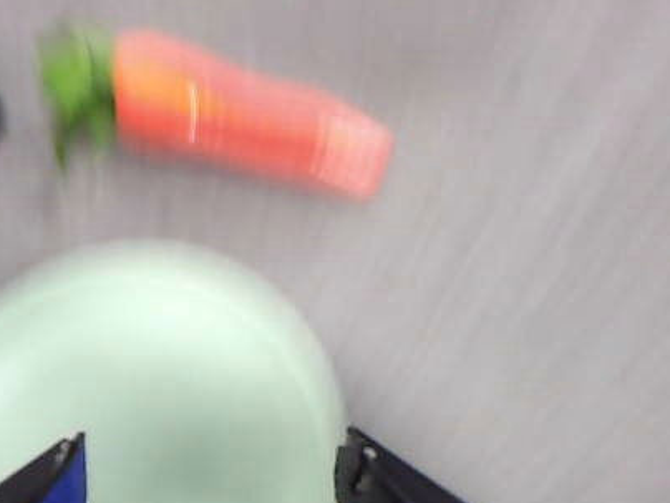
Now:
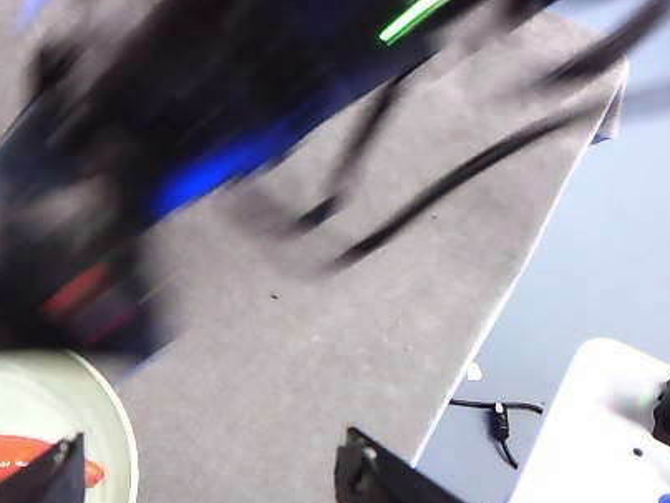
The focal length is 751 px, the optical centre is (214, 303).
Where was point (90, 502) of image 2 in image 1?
[288, 462]
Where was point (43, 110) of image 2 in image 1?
moved
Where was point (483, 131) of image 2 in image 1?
out of view
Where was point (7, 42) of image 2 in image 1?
out of view
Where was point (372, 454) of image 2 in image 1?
on the gripper
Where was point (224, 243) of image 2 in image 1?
[400, 61]
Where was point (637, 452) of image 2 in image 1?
out of view
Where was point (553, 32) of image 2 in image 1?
out of view
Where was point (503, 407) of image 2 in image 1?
out of view
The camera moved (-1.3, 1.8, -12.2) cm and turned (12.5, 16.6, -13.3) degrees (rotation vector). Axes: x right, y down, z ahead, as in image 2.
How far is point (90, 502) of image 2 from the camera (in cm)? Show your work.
Match in image 1: (288, 462)
Lens distortion: small
With the camera's turn undone = (288, 462) rotated by (-12.5, -16.6, 13.3) degrees = (3, 638)
Shift in y = 638 - 502 = 136 px
Pixels from centre = 638 - 303 = 335 px
Depth = (focal length × move down - pixels from centre × move ahead) / shift = (751 × 1.8 - 335 × (-12.2)) / 136 = (1351.8 - (-4087)) / 136 = 5438.8 / 136 = 40.0 cm
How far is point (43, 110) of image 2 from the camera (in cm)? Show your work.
Match in image 1: it moved, so can't triangulate
Estimated depth ≈ 24.5 cm
